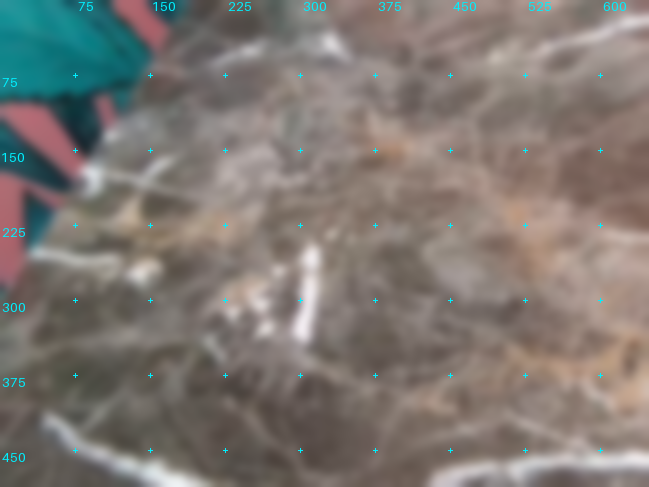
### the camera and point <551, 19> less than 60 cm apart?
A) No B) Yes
B) Yes

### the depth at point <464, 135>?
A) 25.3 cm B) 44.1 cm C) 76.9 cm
A) 25.3 cm

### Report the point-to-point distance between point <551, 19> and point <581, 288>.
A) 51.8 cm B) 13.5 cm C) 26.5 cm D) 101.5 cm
B) 13.5 cm

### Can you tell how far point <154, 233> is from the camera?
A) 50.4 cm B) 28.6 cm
B) 28.6 cm

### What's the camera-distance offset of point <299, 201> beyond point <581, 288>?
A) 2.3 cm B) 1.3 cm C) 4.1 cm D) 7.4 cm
D) 7.4 cm

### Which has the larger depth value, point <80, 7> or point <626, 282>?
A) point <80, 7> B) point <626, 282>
A) point <80, 7>

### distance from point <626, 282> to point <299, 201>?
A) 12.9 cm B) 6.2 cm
A) 12.9 cm

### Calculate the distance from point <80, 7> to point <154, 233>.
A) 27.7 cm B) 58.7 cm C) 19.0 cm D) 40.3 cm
C) 19.0 cm

